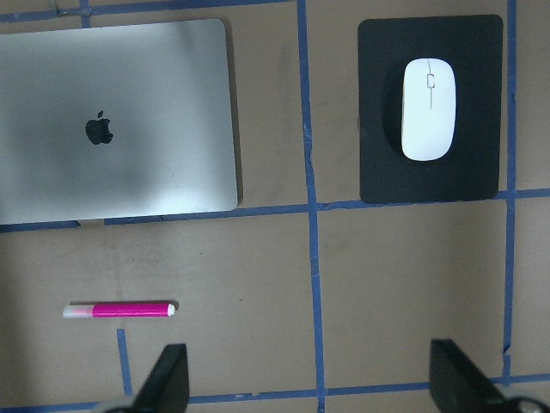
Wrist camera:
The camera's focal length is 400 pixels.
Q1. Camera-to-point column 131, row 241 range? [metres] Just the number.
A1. 0.473

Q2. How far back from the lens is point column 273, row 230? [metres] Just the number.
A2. 0.473

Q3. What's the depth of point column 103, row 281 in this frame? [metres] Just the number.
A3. 0.481

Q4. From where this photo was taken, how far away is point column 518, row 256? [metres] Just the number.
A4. 0.481

